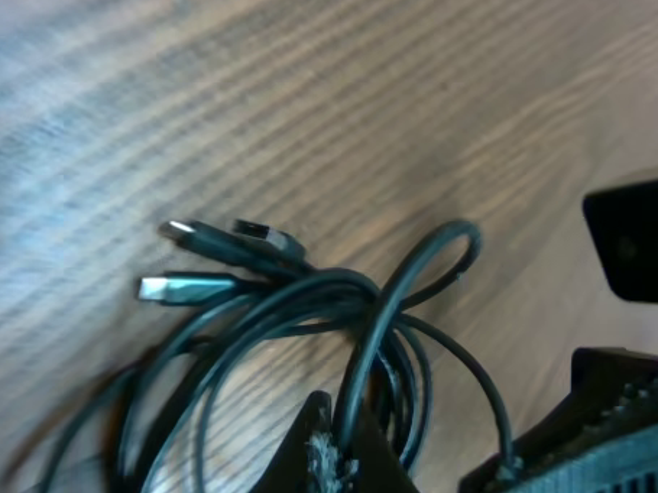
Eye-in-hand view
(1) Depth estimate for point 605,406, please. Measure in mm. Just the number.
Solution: 133
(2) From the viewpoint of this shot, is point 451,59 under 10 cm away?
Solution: no
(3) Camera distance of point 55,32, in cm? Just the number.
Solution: 12.9
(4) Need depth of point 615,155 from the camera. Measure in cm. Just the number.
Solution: 38.1
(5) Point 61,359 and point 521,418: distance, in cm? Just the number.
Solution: 26.8
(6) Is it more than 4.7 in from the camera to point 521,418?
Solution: yes
